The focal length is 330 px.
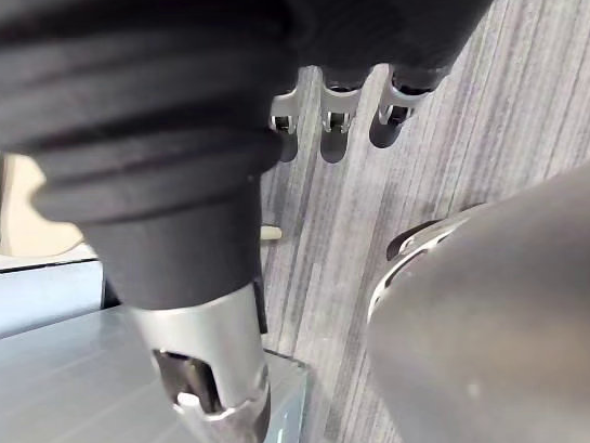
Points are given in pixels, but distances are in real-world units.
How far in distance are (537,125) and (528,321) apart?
0.538 metres

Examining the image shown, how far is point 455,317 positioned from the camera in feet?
0.241

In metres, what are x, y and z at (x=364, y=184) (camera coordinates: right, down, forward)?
(0.118, -0.062, 0.560)

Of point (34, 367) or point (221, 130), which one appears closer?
point (221, 130)

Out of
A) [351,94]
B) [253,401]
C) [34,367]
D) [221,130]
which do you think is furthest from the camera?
[34,367]

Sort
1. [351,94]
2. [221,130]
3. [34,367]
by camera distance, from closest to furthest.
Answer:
[221,130], [351,94], [34,367]

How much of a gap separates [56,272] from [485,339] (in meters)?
0.788

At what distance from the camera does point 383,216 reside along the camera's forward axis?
1.802 ft

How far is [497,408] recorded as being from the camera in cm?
6.2

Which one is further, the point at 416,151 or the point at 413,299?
the point at 416,151

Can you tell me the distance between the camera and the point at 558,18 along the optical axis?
470 millimetres

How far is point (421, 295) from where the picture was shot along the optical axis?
0.085 m

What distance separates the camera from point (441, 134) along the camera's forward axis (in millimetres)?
519

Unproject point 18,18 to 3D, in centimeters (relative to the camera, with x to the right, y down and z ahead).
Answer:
(-3.0, -2.2, 3.6)

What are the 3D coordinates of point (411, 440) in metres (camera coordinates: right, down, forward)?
(0.031, 0.058, 0.084)

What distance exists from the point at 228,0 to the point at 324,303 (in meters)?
0.576

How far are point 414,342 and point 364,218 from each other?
1.600 feet

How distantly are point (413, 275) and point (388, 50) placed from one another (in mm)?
58

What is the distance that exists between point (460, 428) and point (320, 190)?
0.527 m

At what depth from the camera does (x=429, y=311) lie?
0.081 metres

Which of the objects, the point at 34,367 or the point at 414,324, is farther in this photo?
the point at 34,367

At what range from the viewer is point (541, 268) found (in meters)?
0.066

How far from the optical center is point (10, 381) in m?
0.457
